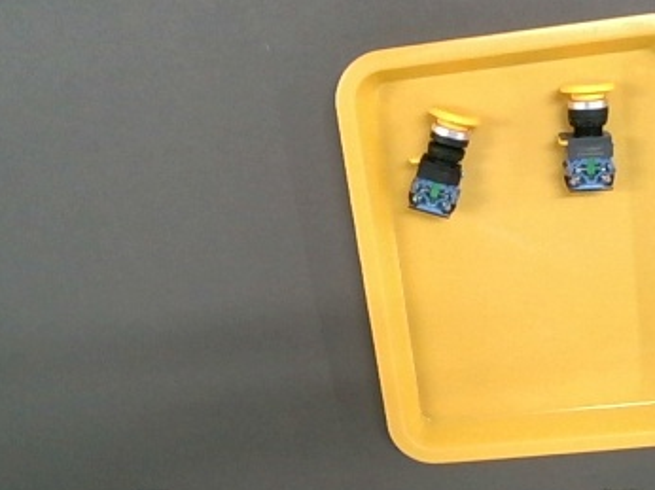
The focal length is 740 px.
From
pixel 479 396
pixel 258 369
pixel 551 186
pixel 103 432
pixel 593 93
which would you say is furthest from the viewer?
pixel 103 432

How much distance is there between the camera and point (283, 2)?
0.57 metres

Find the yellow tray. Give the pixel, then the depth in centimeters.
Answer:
(568,335), 57.6 centimeters

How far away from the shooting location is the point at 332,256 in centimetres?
60.5

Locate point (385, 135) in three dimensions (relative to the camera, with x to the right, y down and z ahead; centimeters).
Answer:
(4.6, -8.5, 56.9)

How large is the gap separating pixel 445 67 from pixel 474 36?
0.03 meters

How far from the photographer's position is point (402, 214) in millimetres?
582

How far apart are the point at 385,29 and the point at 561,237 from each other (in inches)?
8.25

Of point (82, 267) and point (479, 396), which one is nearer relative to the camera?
point (479, 396)

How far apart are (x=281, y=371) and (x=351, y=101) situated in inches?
9.58

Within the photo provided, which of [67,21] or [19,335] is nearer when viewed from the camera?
[67,21]

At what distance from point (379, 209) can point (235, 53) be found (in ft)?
0.54

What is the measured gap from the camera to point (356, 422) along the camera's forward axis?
63.6 centimetres

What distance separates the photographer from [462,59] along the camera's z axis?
522 mm

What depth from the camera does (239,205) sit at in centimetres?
61.2

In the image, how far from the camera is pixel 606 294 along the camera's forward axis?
561 millimetres

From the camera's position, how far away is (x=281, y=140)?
0.59m

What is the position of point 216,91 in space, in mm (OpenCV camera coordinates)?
(-85, -120, 593)
